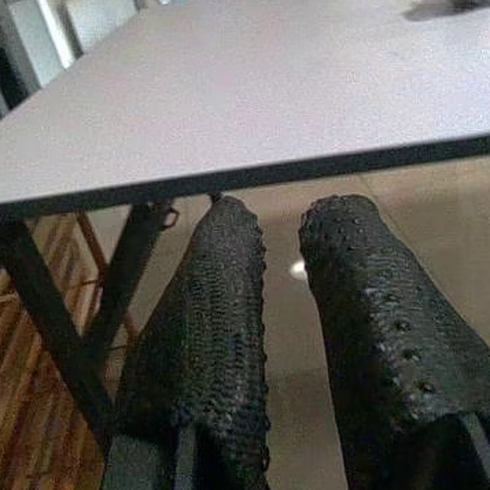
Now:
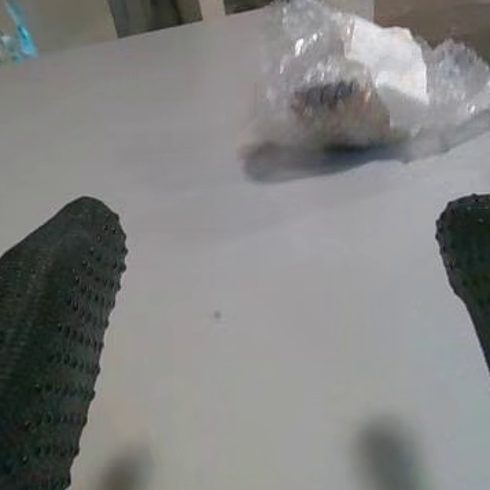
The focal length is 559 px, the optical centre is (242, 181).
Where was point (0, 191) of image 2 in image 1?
[259, 38]
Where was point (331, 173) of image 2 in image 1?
[458, 15]
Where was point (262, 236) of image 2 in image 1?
[419, 37]
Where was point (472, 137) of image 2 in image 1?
out of view
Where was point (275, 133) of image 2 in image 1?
out of view
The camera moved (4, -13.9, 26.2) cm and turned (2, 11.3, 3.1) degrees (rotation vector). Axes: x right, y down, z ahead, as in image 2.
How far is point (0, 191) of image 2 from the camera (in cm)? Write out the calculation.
In image 1: (259, 38)
Lens distortion: small
With the camera's turn undone = (259, 38) rotated by (-2, -11.3, -3.1) degrees = (141, 59)
Disparity in x = 141 - 0 = 141 px
Pixels from centre = 141 - 242 = -101 px
Depth = (focal length * move right - pixels from centre * move ahead) / disparity = (559 * 4 - (-101) * 26.2) / 141 = (2236 - (-2646.2)) / 141 = 4882.2 / 141 = 34.6 cm
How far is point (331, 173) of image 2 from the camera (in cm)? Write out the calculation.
In image 1: (458, 15)
Lens distortion: small
With the camera's turn undone = (458, 15) rotated by (-2, -11.3, -3.1) degrees = (329, 36)
Disparity in y = 36 - 173 = -137 px
Pixels from centre = 36 - 181 = -145 px
Depth = (focal length * move down - pixels from centre * move ahead) / disparity = (559 * (-13.9) - (-145) * 26.2) / (-137) = (-7770.1 - (-3799)) / (-137) = -3971.1 / (-137) = 29.0 cm
